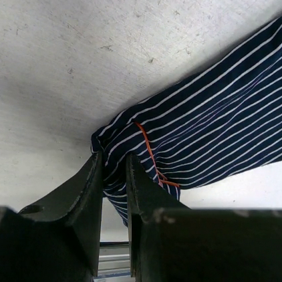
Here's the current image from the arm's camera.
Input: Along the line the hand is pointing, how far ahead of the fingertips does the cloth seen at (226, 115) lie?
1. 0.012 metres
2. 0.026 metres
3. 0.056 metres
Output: 2
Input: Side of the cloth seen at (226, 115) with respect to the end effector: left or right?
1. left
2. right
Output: 2
